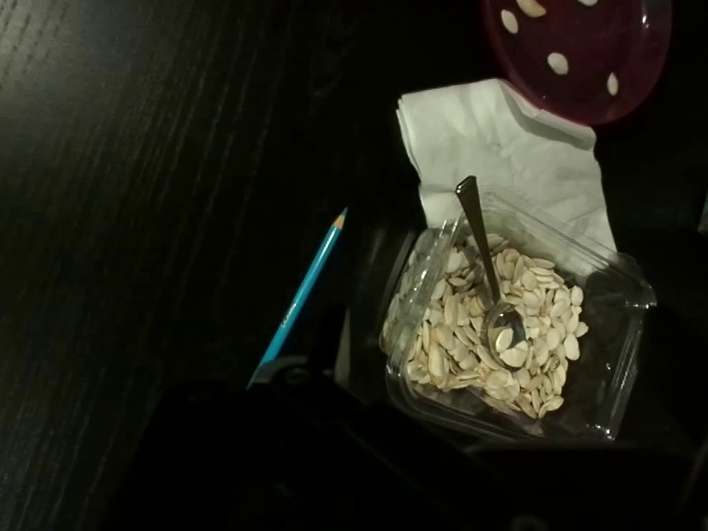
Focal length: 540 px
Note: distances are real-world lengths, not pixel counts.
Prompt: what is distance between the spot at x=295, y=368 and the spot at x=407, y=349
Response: ~0.203 m

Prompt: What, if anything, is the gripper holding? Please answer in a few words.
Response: Nothing, as far as is visible.

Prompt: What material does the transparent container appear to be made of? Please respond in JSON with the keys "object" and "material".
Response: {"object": "transparent container", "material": "plastic"}

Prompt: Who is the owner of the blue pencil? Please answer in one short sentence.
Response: The photo does not show who owns the blue pencil.

